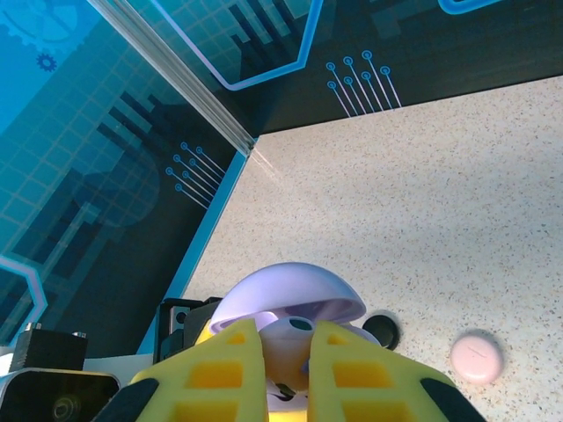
From where the picture was taken, the surface at [164, 318] is about 7 inches away.
In camera coordinates, the surface at [38, 21] has a depth of 24 inches.
The depth of the surface at [329, 282] is 4 inches.
Of the surface at [499, 185] and the surface at [339, 366], the one nearer the lens is the surface at [339, 366].
